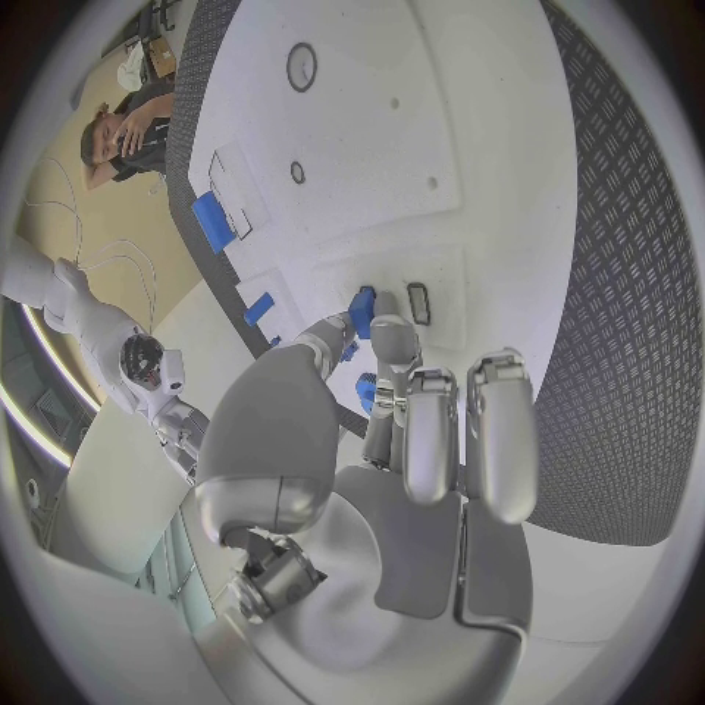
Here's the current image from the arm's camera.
(1) What is the depth value of pixel (x=363, y=290)? Answer in mm. Digits only.
Solution: 128
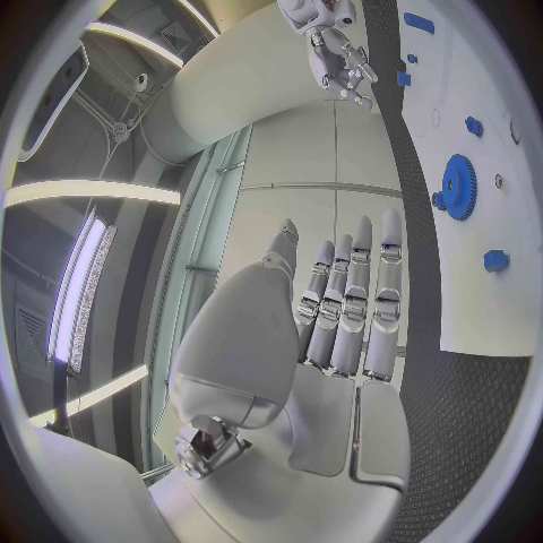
(2) What is the depth value of pixel (x=174, y=226)? Answer in mm. Digits only.
Solution: 1533
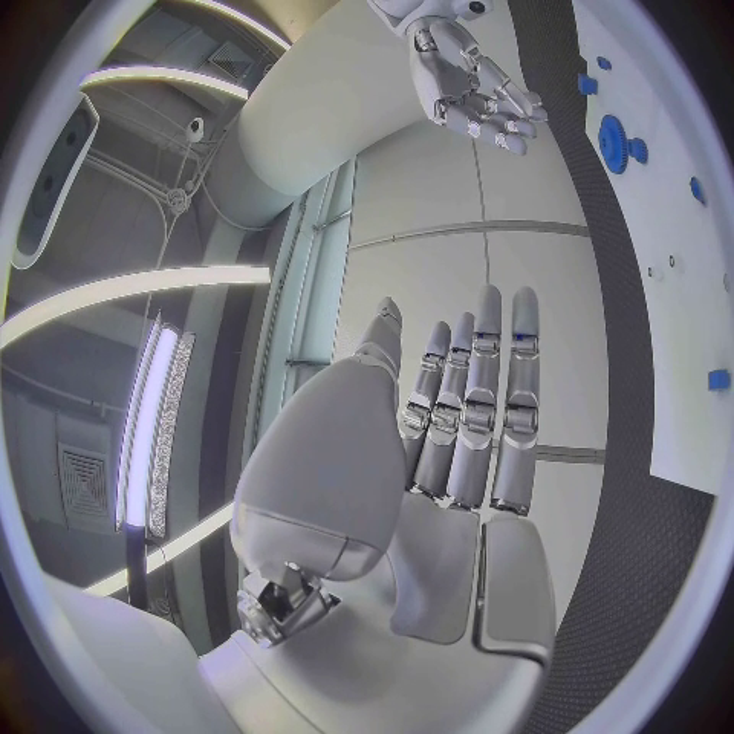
(3) What is the depth value of pixel (x=311, y=220)? Answer in mm. Digits only.
Solution: 2022
